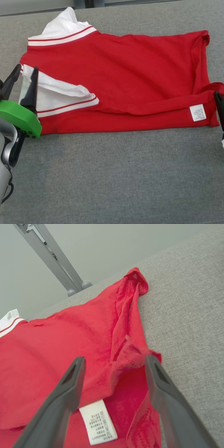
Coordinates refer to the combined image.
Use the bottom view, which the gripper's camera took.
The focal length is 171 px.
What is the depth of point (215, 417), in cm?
12.5
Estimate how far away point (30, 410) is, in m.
0.197
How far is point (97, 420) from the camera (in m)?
0.145
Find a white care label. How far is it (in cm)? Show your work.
Position in the image: (97, 421)
Endpoints: (91, 403), (104, 442)
Size in pixels = √((104 − 91)² + (442 − 403)²) = 41 px
Physical size ≈ 3.3 cm
Distance = focal length × physical size ÷ size in pixels = 171 × 3.3 ÷ 41 = 13.8 cm
